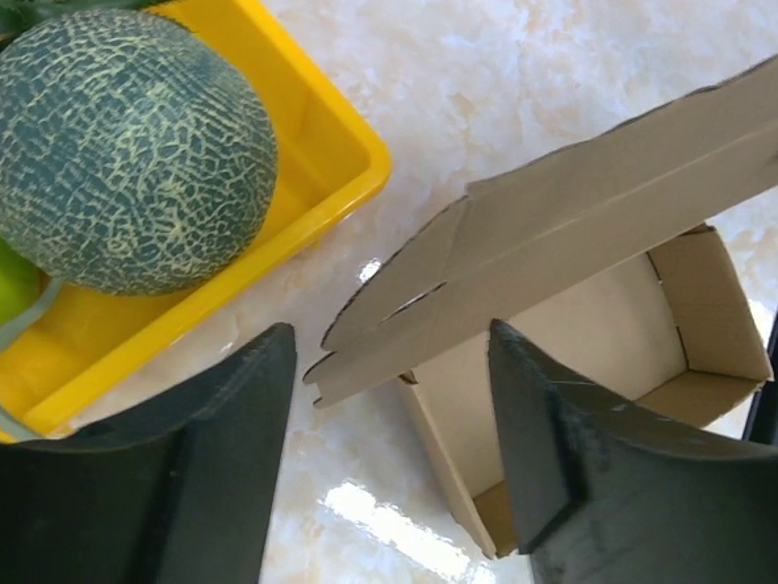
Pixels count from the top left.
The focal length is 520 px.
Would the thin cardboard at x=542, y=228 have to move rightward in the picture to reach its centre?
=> no
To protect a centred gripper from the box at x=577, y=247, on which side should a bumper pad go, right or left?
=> right
